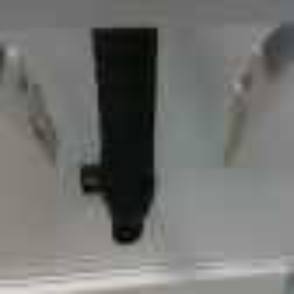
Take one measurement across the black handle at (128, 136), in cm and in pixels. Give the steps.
Physical size ≈ 2.7 cm
Edge pixels: (103, 136), (152, 136)
Size in pixels = 152 - 103 = 49 px
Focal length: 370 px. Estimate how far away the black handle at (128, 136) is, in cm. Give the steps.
Distance from the camera = focal length · physical size / size in pixels = 370 · 2.7 / 49 = 20.4 cm
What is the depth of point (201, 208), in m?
0.33
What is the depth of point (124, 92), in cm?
18.7
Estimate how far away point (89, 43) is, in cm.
25.6
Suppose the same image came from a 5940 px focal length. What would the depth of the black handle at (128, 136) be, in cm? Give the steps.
Distance from the camera = focal length · physical size / size in pixels = 5940 · 2.7 / 49 = 327.3 cm
